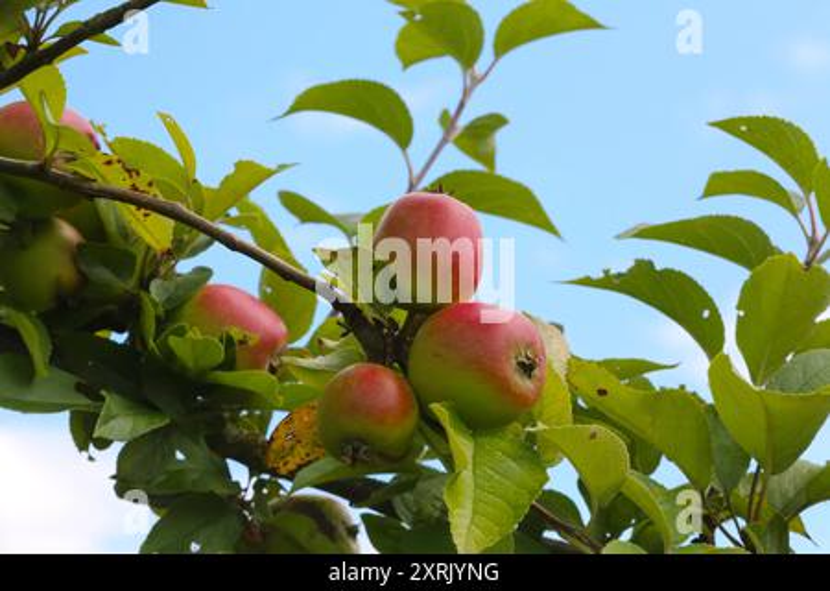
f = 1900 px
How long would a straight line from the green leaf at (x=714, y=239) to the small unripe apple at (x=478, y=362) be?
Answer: around 9.4 in
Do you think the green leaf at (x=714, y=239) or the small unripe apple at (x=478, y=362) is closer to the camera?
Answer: the small unripe apple
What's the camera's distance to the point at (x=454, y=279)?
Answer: around 32.1 in
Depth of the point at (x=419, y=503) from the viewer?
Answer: around 33.7 in
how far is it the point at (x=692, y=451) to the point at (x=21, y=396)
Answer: around 11.7 in
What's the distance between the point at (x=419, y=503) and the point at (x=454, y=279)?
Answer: around 4.3 in
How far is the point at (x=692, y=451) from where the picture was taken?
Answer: around 33.3 in
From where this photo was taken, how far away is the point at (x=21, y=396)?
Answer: around 32.7 in
